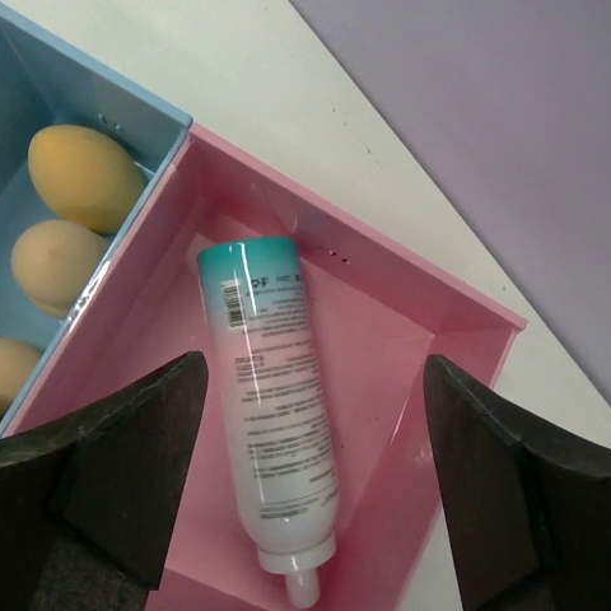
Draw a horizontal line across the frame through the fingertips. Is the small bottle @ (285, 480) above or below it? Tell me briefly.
The small bottle @ (285, 480) appears below the fingertips in the frame.
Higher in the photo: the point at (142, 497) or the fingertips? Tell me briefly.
In the photo, the fingertips appear higher than the point at (142, 497).
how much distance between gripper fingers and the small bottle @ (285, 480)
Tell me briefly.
Something like 7.3cm.
